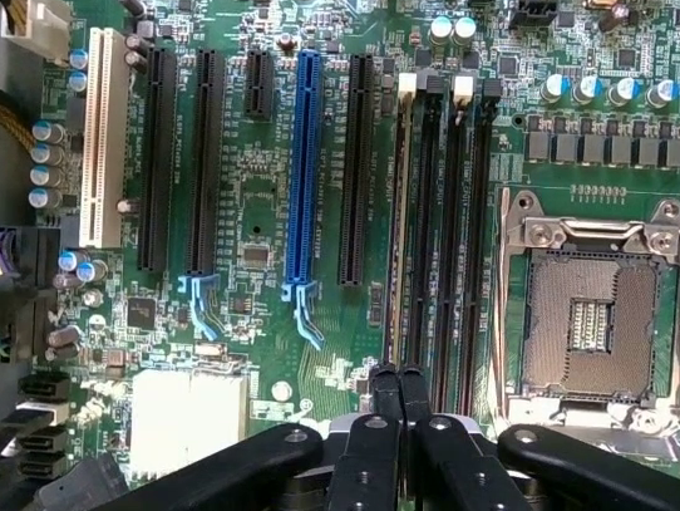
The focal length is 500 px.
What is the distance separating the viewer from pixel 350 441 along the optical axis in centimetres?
10.3

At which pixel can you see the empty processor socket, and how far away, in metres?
[591,317], 0.190 metres

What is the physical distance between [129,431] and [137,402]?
0.065 ft

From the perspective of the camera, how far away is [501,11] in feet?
0.624

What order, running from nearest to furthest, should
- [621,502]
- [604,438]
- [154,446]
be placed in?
[621,502]
[604,438]
[154,446]

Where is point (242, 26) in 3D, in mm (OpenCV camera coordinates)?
(-40, -93, 200)

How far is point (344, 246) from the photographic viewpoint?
19.6 cm

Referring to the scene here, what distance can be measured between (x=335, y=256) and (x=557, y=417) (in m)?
0.107

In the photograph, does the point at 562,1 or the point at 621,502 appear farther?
the point at 562,1

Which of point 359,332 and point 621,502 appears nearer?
point 621,502

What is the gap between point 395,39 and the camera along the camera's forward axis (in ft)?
0.639

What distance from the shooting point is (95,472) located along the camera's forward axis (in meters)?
0.166

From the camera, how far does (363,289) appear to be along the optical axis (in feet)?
0.655

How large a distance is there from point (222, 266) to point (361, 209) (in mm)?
62

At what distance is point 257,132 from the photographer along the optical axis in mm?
202

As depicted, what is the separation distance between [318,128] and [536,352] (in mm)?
123

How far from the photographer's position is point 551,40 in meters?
0.189

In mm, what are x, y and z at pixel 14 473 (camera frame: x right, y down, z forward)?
(-135, 90, 209)
